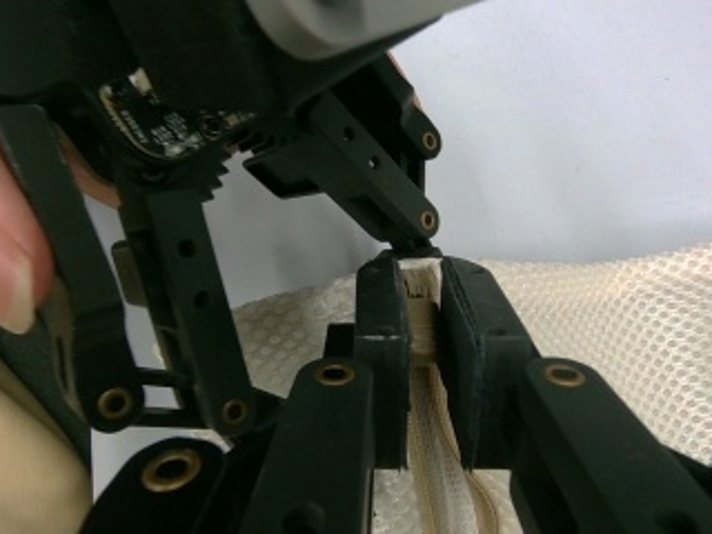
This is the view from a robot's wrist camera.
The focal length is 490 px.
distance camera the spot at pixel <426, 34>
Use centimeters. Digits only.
22.7
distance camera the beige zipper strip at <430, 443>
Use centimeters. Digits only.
12.2
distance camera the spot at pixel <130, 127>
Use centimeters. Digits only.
7.4
